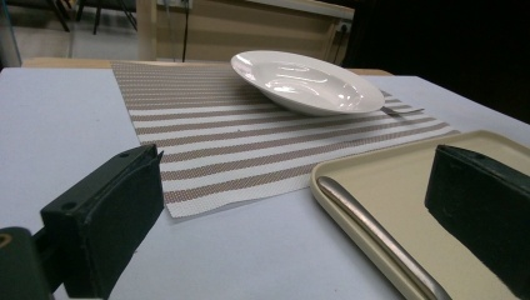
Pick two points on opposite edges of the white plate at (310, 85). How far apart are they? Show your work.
Actual size ≈ 19.7 cm
Opposite edges: (231, 64), (382, 106)
Size in the image = √((382 − 231)² + (106 − 64)²) = 157 px
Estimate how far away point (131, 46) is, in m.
2.56
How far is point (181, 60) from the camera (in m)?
1.47
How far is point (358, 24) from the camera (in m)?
1.60
